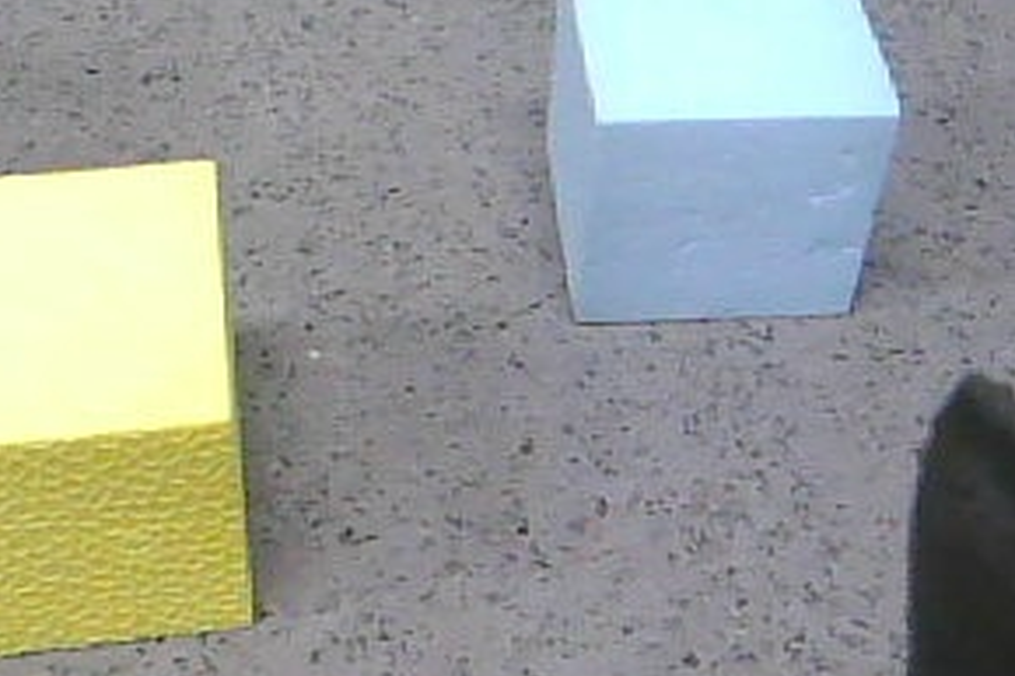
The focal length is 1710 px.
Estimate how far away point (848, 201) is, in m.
0.350
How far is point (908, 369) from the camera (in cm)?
36.3
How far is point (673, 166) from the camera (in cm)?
33.9
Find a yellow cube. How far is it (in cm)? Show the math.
Position in the image: (40, 362)
Opposite edges: (19, 177), (59, 645)
Apparent size = √((59 - 19)² + (645 - 177)²) = 470 px
Real size ≈ 8.3 cm
Distance from the camera = focal length × real size / apparent size = 1710 × 8.3 / 470 = 30.2 cm
